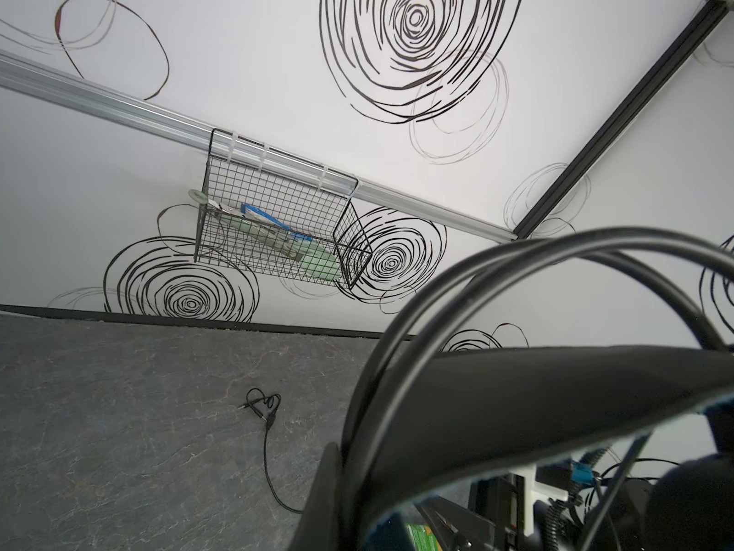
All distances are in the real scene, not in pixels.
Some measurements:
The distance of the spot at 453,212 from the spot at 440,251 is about 129 millimeters.
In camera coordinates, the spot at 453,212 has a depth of 754 millimeters.
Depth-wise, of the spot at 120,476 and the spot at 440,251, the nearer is the spot at 120,476.
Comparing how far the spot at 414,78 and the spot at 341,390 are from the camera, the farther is the spot at 341,390.
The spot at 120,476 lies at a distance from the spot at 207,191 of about 443 millimeters.
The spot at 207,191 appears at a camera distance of 505 millimeters.
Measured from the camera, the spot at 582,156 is 760 millimeters away.
